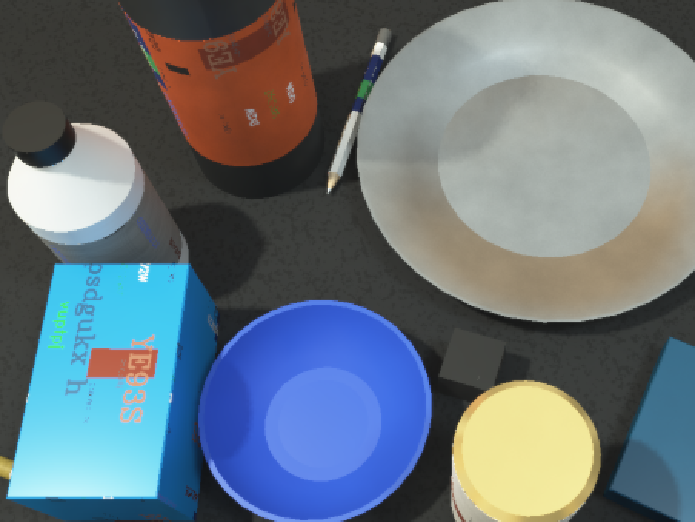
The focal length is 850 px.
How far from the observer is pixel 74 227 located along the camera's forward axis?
45.9 cm

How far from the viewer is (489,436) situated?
369 millimetres

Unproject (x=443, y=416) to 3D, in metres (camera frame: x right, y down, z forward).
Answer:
(0.057, 0.092, 0.499)

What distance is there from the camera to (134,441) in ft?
1.442

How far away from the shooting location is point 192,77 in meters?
0.467

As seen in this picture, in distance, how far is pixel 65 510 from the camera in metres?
0.463

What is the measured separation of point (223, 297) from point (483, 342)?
0.558ft

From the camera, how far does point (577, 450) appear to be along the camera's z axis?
362 mm

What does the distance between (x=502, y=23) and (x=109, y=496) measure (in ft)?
1.315

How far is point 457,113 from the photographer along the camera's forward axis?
0.588m

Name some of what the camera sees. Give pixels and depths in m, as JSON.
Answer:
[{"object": "box", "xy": [689, 441], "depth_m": 0.454}, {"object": "pencil", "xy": [357, 108], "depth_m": 0.591}, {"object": "plate", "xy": [548, 159], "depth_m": 0.564}]

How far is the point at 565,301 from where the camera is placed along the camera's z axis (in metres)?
0.503

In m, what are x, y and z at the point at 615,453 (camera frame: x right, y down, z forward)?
(0.157, 0.112, 0.478)

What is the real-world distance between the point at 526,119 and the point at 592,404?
0.205 meters
